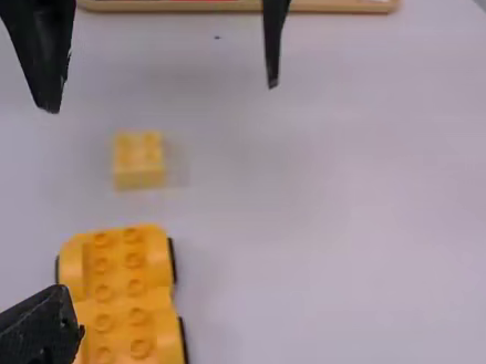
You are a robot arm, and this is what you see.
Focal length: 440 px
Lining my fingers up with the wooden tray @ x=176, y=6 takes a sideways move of 4.4 inches to the left.
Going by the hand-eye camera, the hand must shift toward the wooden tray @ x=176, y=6 up.
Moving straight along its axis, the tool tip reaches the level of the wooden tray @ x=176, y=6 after 15.4 inches.
